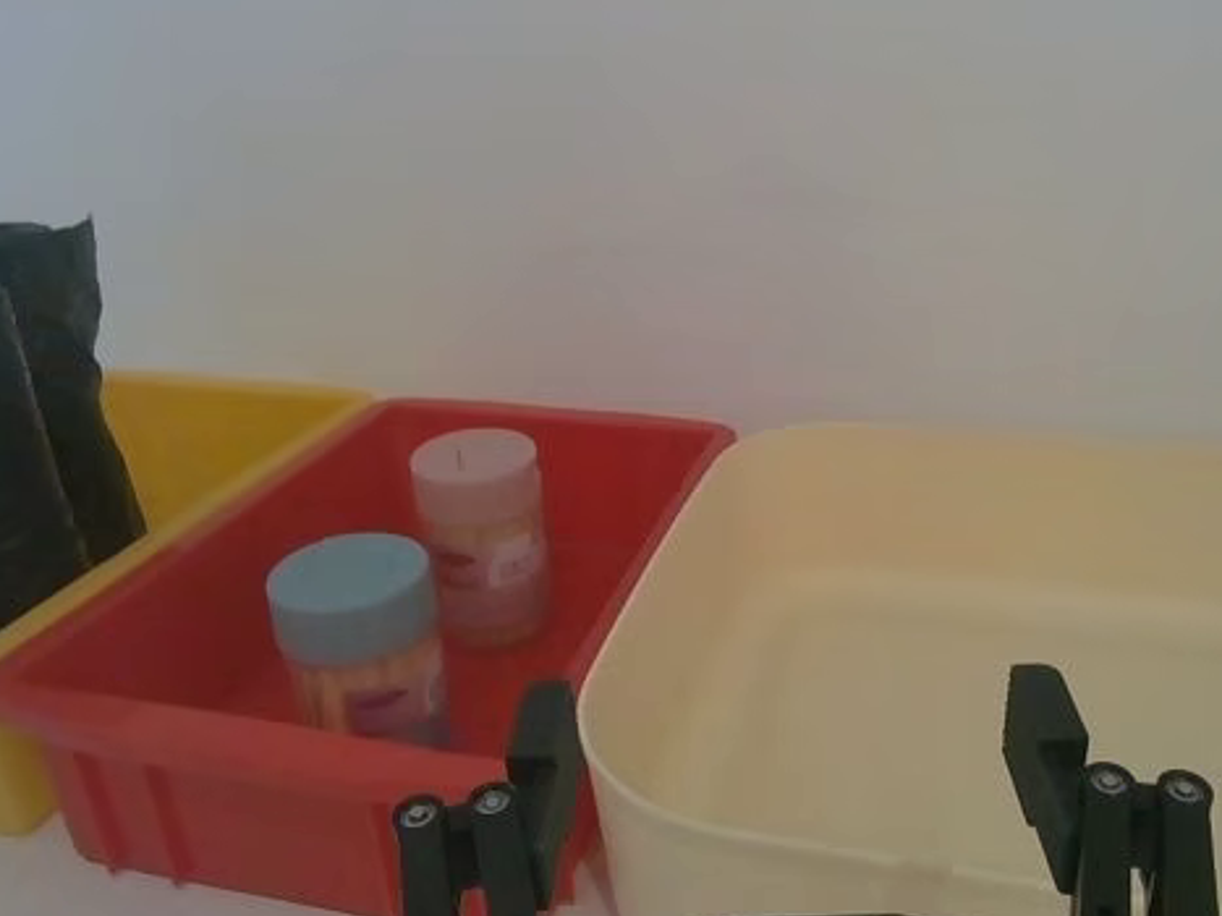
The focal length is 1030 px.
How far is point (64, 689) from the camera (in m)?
0.32
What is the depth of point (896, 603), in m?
0.45
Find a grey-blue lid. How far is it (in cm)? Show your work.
Location: (351, 600)
Opposite edges: (273, 614), (430, 583)
Span in pixels = √((430 - 273)² + (614 - 583)²) = 160 px
Physical span ≈ 4.7 cm
Distance = focal length · physical span / span in pixels = 1030 · 4.7 / 160 = 30.3 cm
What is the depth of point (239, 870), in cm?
30.7
